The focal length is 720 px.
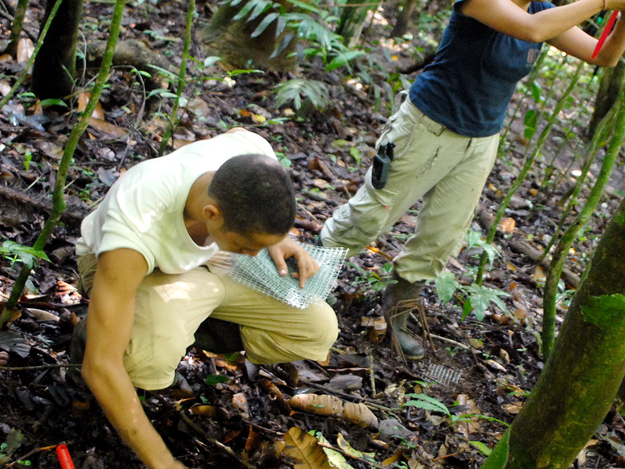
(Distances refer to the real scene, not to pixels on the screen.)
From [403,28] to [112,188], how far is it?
20.5ft

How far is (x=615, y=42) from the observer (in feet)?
9.44

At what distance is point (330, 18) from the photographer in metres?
5.18

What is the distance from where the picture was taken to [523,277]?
443 centimetres

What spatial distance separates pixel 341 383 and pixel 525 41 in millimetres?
1594

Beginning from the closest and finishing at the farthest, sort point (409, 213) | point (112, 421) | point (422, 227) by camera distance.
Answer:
point (112, 421)
point (422, 227)
point (409, 213)

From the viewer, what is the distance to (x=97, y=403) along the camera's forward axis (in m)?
2.51

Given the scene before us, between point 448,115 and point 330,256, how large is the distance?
0.78m

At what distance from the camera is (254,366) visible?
9.52ft

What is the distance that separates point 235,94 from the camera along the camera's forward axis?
523 centimetres

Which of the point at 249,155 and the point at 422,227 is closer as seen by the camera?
the point at 249,155

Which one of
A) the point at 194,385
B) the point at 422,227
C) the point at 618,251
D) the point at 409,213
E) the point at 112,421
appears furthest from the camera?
the point at 409,213

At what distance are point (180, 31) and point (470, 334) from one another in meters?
3.37

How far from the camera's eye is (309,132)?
17.1ft

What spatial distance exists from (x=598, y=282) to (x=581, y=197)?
5095mm

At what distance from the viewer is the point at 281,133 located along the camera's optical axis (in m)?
5.07

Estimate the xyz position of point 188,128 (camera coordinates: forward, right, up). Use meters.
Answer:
(4.40, -0.74, 0.64)

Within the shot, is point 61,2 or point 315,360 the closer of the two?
point 315,360

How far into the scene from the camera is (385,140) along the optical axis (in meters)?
3.19

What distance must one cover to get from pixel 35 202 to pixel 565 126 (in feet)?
19.9

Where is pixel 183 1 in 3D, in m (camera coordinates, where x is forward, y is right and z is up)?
(6.17, -1.07, 1.96)

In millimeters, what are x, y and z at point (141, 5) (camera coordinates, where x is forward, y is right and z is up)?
(5774, -1327, 1792)

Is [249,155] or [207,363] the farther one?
[207,363]
